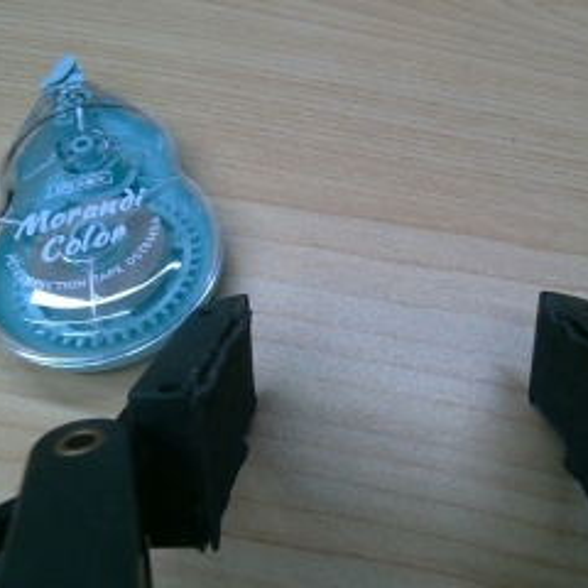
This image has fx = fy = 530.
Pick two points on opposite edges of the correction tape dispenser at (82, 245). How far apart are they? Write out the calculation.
Actual size ≈ 6.1 cm
Opposite edges: (7, 344), (166, 136)
Size in the image = √((166 − 7)² + (344 − 136)²) = 262 px
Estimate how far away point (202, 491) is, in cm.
6.5
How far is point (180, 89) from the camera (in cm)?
15.9
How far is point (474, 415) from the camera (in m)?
0.107
